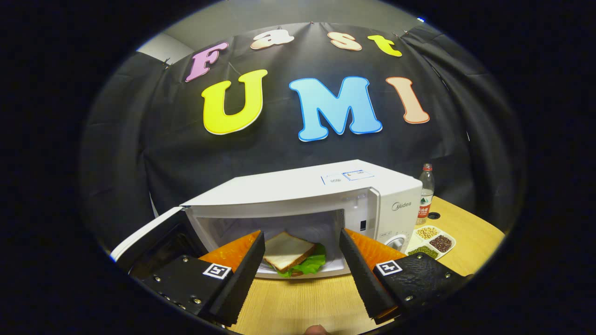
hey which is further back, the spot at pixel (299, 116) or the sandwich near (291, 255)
spot at pixel (299, 116)

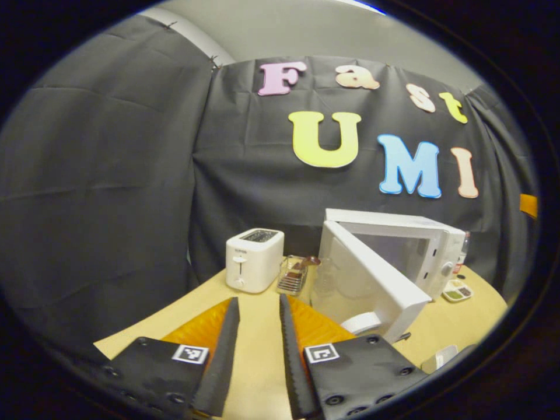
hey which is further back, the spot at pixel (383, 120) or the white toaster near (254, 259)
spot at pixel (383, 120)

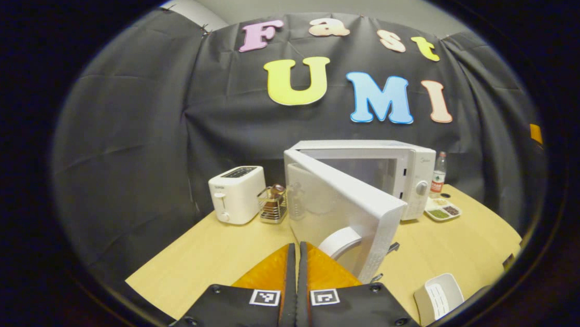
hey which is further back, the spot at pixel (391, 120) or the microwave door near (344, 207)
spot at pixel (391, 120)

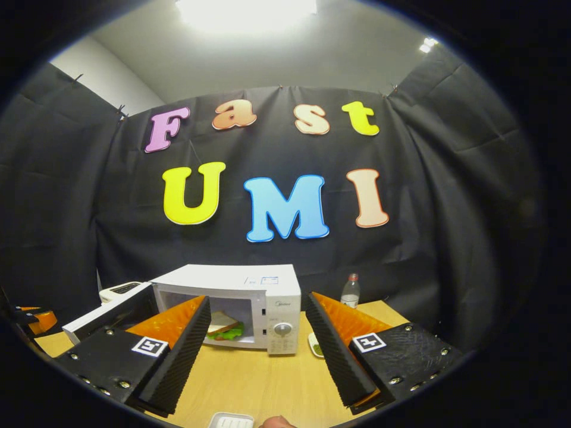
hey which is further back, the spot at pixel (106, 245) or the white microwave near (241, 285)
spot at pixel (106, 245)

